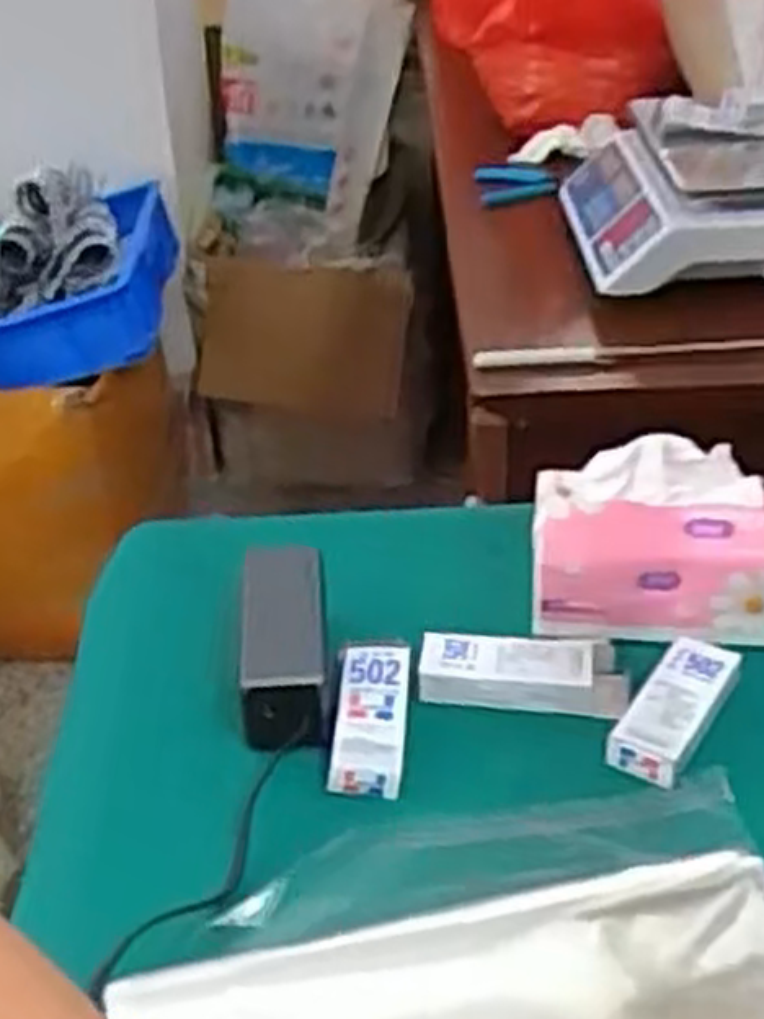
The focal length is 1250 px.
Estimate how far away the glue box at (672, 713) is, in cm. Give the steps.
Edges: (712, 644), (631, 776)
True size: about 8.8 cm
Size in pixels = sqrt((712 - 631)^2 + (776 - 644)^2) = 155 px
Distance from the camera = focal length * true size / size in pixels = 1250 * 8.8 / 155 = 71.0 cm
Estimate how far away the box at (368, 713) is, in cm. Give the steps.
Edges: (379, 644), (362, 797)
True size: about 8.9 cm
Size in pixels = sqrt((379 - 362)^2 + (797 - 644)^2) = 154 px
Distance from the camera = focal length * true size / size in pixels = 1250 * 8.9 / 154 = 72.2 cm
